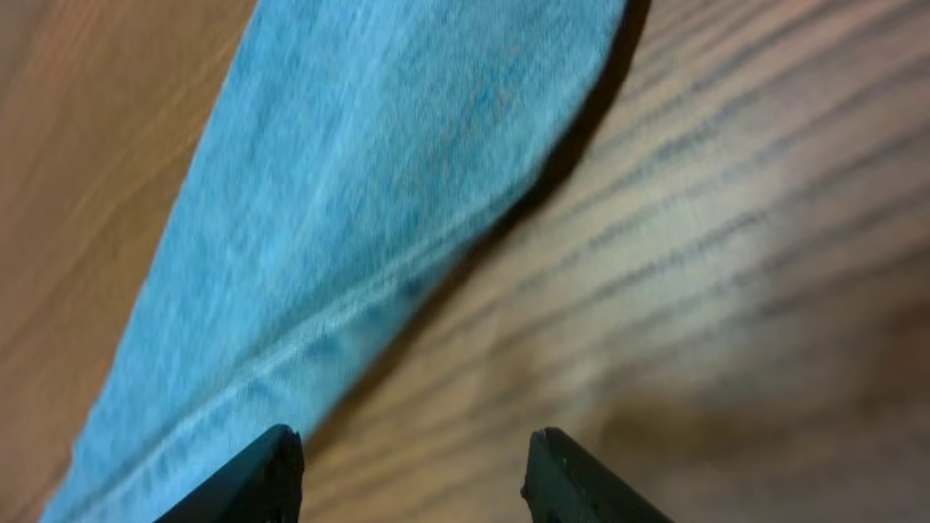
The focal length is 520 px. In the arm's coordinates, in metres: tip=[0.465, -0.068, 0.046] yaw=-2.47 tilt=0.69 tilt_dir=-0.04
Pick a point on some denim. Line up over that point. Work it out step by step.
Denim: pixel (408, 85)
Where the gripper would land: (522, 393)
Gap right in the picture ≈ -0.034 m
Gap up in the picture ≈ 0.088 m
Picture right, in the arm's axes = (cos(yaw), sin(yaw)) = (cos(-2.47), sin(-2.47)) = (-0.783, -0.622)
Picture up, in the arm's axes = (-sin(yaw), cos(yaw)) = (0.622, -0.783)
Move = gap right × picture right + gap up × picture up = -0.034 × (-0.783, -0.622) + 0.088 × (0.622, -0.783) = (0.081, -0.048) m
Goal = tip + move = (0.465, -0.068) + (0.081, -0.048) = (0.546, -0.116) m
Distance to move = √(0.081² + (-0.048)²) = 0.094 m
Already lined up (within 0.02 m)? 0.094 ≥ 0.02, so no
